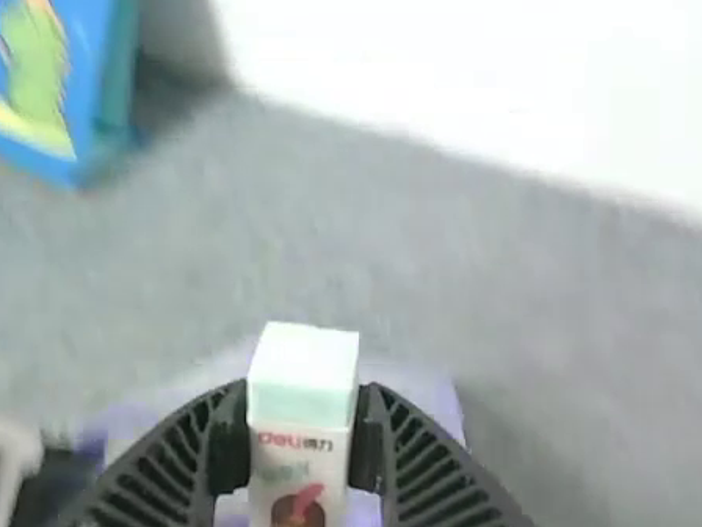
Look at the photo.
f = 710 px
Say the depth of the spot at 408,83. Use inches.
It's roughly 20 in from the lens.
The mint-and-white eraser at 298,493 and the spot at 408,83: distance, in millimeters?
My estimate is 406 mm.
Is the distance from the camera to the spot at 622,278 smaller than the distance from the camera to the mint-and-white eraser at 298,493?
No
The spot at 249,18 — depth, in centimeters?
Estimated at 52 cm.
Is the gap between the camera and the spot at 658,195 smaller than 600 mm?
Yes
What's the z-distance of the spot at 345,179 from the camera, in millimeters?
538 mm, roughly.
